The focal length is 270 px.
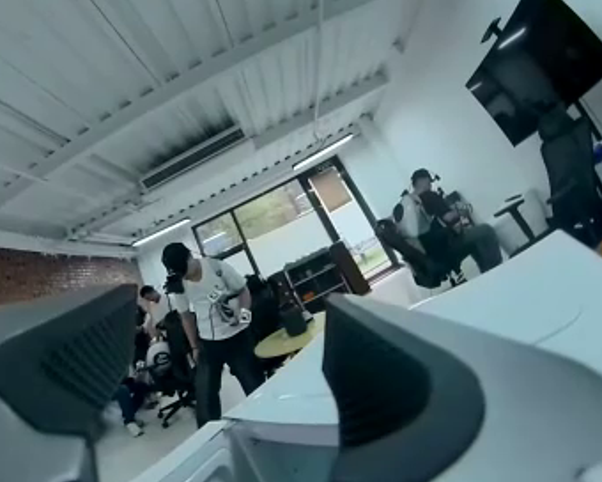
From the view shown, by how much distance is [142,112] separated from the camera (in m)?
1.977

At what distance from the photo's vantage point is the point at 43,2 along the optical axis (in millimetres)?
706

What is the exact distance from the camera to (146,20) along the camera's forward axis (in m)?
1.315

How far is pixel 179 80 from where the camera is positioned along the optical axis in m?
1.998

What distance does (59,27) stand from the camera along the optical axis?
929 millimetres

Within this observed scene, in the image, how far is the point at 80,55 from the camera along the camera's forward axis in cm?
123.3
